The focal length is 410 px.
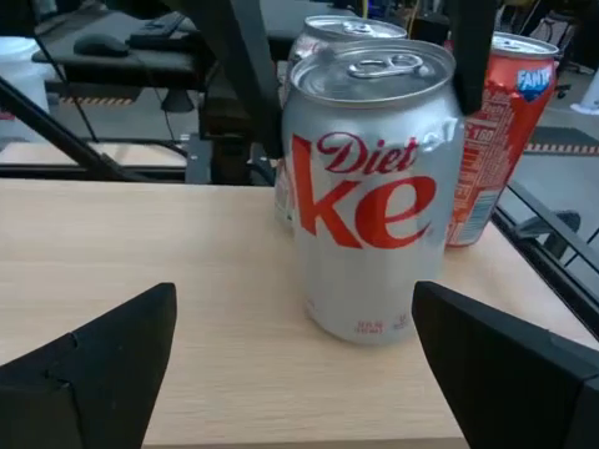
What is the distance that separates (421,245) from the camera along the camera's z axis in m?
0.153

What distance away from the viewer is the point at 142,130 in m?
2.540

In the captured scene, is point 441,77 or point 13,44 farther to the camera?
point 13,44

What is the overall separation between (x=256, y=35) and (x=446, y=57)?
0.224 feet

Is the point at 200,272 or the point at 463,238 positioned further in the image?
the point at 463,238

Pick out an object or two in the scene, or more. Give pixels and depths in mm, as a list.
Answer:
- Diet Coke can (371, 187): 133 mm

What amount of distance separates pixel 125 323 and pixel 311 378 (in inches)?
4.93

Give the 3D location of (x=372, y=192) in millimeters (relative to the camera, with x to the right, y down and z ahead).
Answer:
(23, -10, 134)

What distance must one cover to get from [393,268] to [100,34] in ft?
3.245

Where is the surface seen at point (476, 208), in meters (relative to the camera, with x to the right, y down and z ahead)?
(0.103, -0.009, 0.247)

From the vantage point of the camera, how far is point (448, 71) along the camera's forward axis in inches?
5.27

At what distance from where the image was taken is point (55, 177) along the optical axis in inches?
20.63

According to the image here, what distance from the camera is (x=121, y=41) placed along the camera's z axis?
2.908 ft

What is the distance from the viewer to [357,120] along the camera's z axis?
124 millimetres

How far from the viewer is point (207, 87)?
471 mm

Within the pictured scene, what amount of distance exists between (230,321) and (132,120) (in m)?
2.782

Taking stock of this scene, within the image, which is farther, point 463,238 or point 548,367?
point 463,238

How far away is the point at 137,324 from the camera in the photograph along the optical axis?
77 mm
